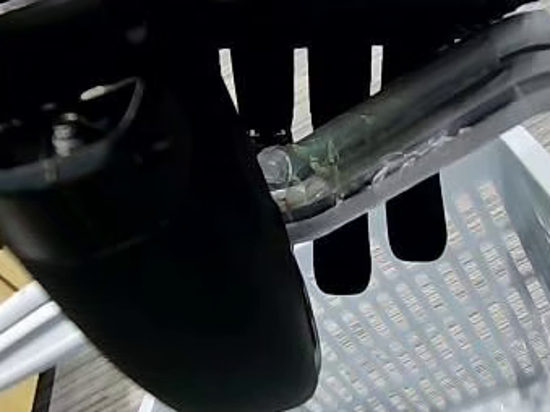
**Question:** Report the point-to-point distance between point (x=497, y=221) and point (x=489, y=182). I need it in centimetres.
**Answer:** 3.2 centimetres.

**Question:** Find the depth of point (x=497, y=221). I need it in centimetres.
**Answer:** 32.9 centimetres.

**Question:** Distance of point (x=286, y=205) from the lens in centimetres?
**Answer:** 9.5 centimetres.

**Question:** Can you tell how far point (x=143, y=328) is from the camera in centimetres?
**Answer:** 6.7 centimetres.

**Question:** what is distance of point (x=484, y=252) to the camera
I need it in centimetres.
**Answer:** 34.6 centimetres.

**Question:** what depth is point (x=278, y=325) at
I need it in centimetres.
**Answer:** 7.7 centimetres.

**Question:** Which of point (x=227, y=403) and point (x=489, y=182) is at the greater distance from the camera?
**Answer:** Point (x=489, y=182).

